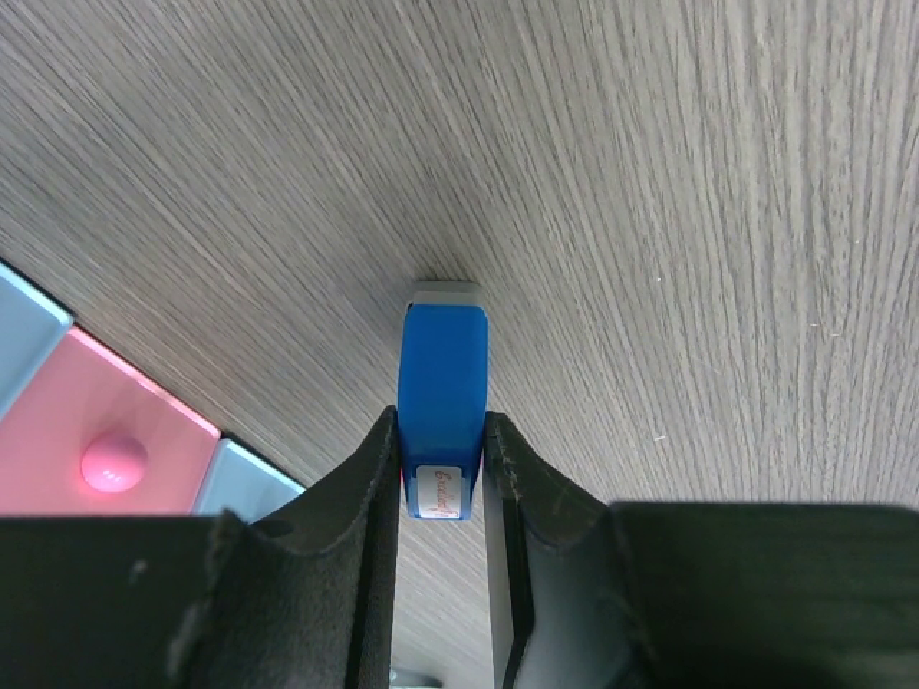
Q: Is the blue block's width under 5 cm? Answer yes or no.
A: Yes.
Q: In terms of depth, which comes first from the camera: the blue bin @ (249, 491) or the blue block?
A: The blue block.
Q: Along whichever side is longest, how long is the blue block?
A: Roughly 6.4 cm.
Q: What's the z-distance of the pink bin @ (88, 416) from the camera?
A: Roughly 18.6 cm.
